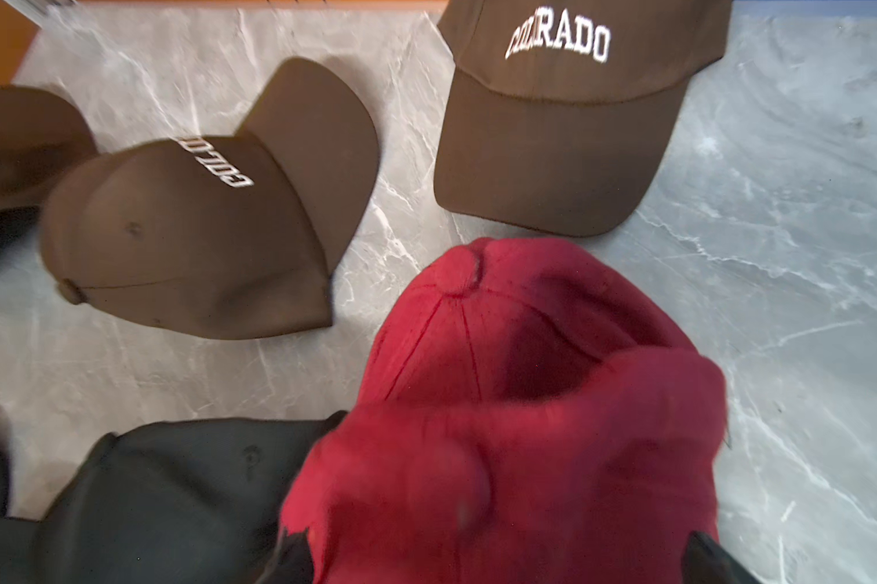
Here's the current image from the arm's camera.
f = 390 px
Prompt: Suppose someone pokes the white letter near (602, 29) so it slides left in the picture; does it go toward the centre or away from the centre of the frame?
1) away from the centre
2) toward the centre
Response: 2

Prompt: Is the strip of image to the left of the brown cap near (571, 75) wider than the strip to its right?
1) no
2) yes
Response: 2

